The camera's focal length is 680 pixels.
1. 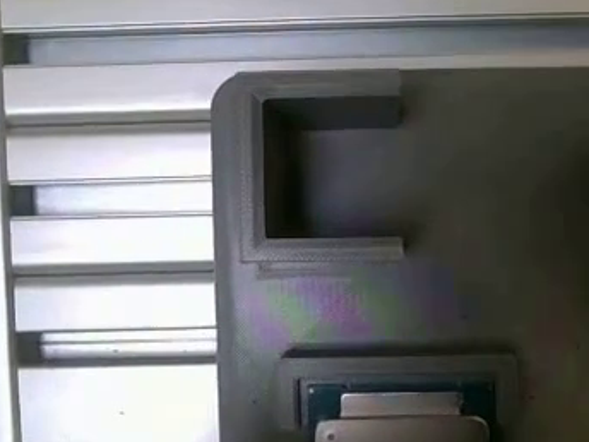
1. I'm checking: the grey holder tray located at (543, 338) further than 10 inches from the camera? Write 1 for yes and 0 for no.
0
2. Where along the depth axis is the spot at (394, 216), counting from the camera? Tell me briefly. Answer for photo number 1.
Somewhere near 6.6 inches.
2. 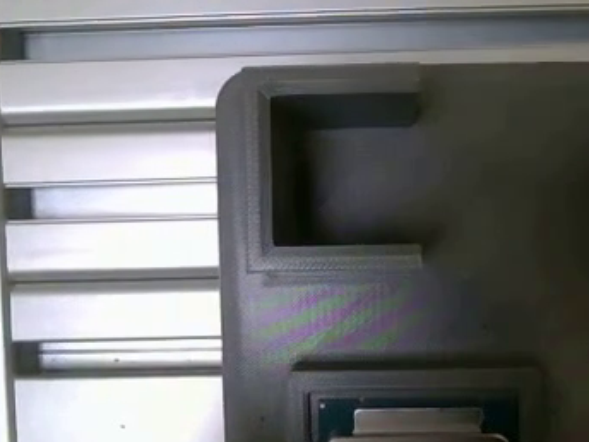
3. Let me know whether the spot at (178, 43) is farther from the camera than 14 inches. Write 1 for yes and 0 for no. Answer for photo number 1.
0
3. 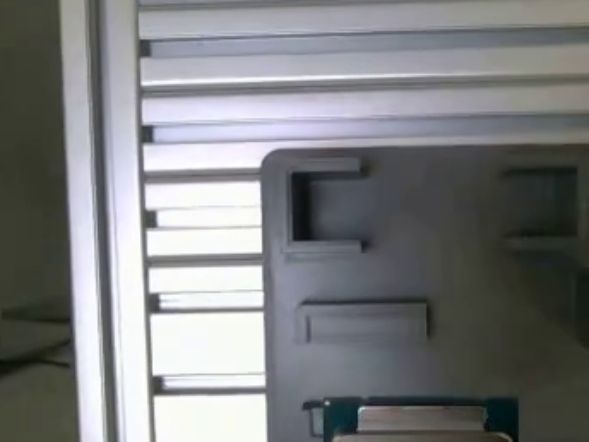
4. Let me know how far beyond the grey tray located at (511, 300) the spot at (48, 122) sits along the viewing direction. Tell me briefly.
That's about 34.9 inches.
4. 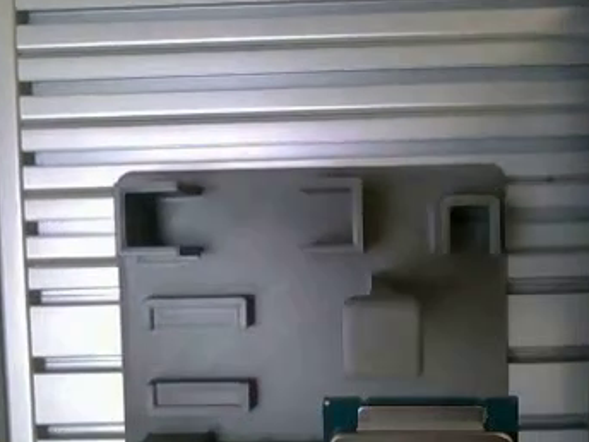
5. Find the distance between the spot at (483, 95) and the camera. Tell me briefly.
Approximately 14.4 inches.
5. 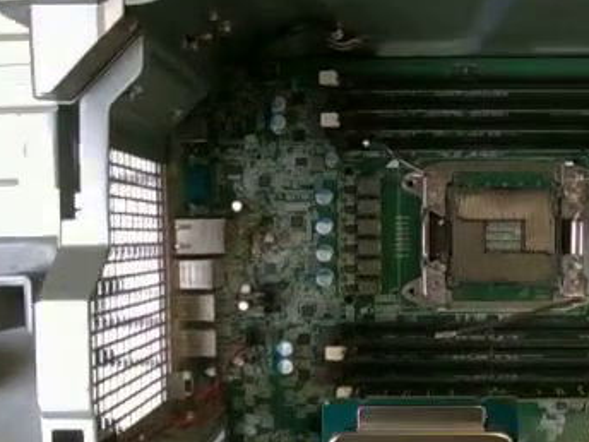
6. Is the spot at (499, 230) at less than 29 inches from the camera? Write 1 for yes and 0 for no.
1
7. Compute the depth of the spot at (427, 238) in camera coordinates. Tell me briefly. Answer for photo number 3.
Approximately 11.8 inches.
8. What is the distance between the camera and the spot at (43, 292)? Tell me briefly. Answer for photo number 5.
Approximately 8.4 inches.
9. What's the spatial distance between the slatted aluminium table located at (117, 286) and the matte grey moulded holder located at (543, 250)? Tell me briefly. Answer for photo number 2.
approx 4.2 inches
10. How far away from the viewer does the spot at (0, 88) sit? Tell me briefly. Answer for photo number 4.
Maybe 15.9 inches.
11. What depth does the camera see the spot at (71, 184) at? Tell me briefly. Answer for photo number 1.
Approximately 7.3 inches.
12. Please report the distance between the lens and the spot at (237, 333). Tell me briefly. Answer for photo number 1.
Its depth is about 6.7 inches.
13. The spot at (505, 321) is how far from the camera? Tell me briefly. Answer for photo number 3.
11.6 inches, roughly.
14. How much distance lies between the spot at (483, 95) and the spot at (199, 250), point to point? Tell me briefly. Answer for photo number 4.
I'd say 7.0 inches.
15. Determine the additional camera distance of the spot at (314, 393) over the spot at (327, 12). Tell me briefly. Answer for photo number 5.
Roughly 2.6 inches.
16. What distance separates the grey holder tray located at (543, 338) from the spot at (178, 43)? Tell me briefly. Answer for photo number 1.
Somewhere around 4.8 inches.
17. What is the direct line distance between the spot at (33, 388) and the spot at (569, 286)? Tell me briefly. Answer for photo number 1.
5.7 inches or so.
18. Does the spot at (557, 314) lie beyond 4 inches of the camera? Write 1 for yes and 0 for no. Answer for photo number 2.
1
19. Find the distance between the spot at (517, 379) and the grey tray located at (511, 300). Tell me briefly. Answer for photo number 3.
My estimate is 1.4 inches.
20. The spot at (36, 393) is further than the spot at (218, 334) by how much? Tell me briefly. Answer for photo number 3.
The spot at (36, 393) is farther by 34.5 inches.
